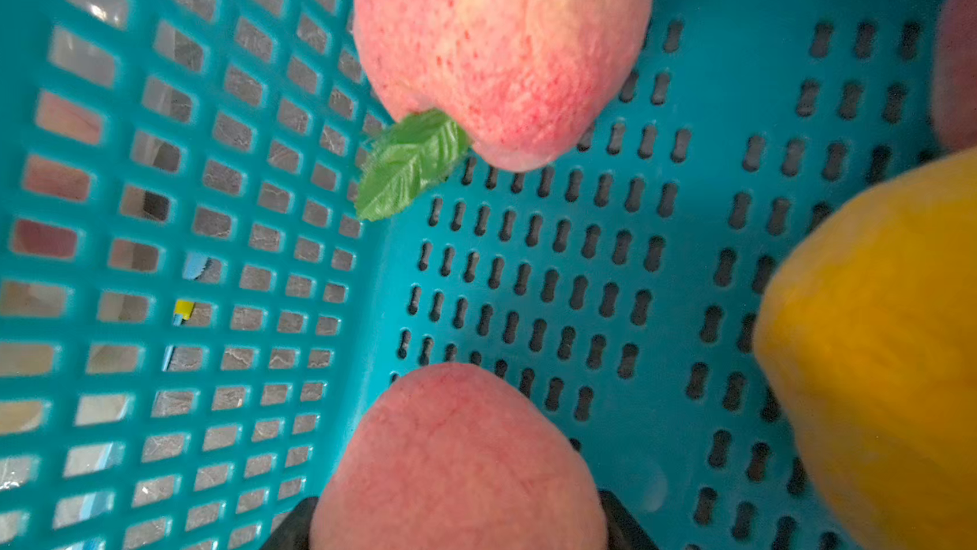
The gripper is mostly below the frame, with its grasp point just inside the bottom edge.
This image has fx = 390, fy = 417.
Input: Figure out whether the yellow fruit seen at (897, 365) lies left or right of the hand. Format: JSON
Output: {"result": "right"}
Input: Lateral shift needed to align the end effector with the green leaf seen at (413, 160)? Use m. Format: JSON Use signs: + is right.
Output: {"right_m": -0.014}
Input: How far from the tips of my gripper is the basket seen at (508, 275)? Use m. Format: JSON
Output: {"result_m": 0.072}
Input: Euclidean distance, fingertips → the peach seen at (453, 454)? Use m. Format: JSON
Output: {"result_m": 0.032}
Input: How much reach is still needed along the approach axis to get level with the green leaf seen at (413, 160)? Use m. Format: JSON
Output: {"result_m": 0.059}
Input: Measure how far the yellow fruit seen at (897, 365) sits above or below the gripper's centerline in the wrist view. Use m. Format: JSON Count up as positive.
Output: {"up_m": 0.056}
